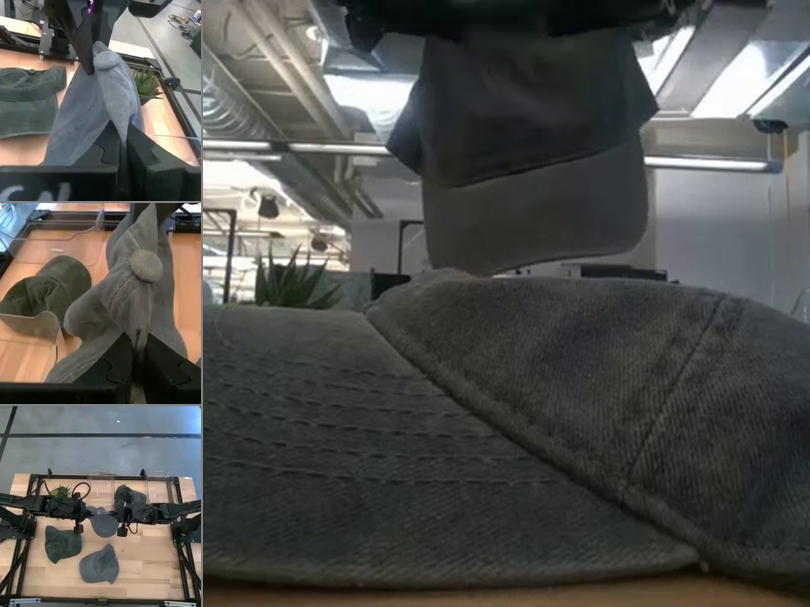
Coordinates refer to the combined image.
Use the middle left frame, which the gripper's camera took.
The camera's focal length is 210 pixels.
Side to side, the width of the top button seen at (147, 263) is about 0.8 inches.
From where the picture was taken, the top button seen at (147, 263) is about 4.4 inches away.
